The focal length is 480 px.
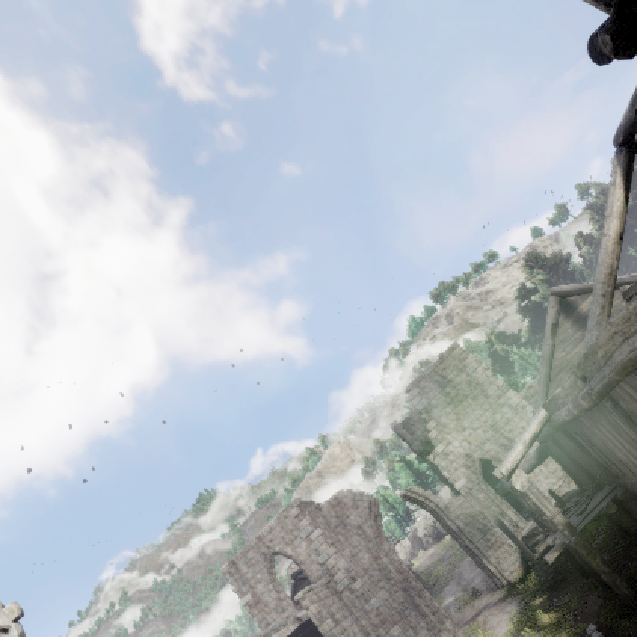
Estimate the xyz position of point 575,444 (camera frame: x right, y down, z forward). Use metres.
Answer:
(7.72, 3.86, 14.13)

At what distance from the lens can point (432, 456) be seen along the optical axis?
85.7 ft

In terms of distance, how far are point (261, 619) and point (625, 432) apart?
22.2 metres

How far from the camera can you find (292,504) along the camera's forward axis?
87.6 ft

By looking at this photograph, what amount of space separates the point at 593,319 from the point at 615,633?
29.2 ft

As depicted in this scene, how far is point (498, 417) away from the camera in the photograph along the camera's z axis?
85.7ft

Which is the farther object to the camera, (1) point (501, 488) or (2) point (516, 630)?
(1) point (501, 488)

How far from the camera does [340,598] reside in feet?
77.3

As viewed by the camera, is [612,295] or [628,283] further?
[628,283]

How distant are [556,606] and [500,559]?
670cm

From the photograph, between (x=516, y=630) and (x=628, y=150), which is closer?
(x=628, y=150)

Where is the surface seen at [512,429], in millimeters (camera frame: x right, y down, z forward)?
(10533, 6182, 25671)

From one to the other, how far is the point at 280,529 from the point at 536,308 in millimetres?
47552

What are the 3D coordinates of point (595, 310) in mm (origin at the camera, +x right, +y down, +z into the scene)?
(6208, -102, 10923)

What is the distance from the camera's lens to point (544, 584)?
1915 centimetres

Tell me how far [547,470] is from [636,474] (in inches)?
536

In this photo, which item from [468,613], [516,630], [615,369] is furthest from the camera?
[468,613]

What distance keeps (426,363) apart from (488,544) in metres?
51.0

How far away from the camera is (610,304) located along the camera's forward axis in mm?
10869

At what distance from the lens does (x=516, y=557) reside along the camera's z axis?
23030mm

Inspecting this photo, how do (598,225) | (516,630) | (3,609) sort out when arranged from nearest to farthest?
(3,609), (516,630), (598,225)

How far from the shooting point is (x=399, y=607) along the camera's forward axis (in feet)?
76.8

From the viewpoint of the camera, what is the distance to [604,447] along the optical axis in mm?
12502
